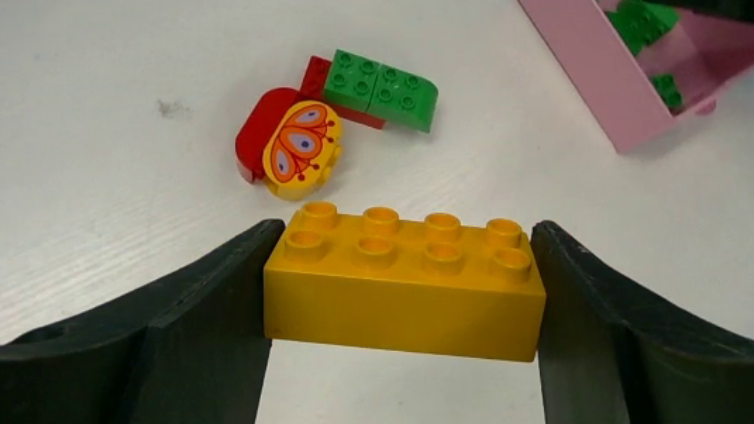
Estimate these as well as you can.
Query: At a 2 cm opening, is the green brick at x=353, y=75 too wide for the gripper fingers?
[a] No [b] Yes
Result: [b]
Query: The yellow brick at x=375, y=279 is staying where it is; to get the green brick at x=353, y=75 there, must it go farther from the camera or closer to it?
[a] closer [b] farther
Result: [a]
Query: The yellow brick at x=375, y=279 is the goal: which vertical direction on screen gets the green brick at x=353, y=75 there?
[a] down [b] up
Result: [a]
